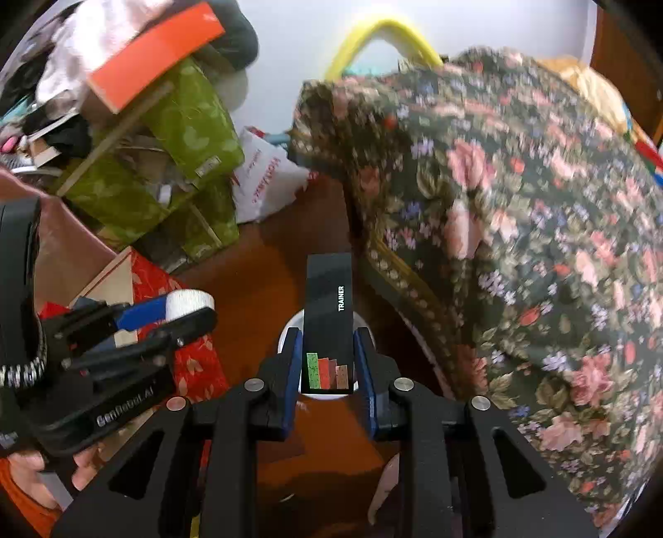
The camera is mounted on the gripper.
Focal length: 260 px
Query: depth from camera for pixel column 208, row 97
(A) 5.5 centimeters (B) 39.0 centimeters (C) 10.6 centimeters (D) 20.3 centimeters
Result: (B)
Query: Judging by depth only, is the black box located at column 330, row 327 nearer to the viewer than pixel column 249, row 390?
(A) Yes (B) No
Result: (B)
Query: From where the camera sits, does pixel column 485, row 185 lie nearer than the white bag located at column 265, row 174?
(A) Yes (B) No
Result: (A)
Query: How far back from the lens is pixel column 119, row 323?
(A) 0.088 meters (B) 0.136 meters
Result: (B)
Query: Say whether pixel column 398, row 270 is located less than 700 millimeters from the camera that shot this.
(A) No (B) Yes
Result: (B)
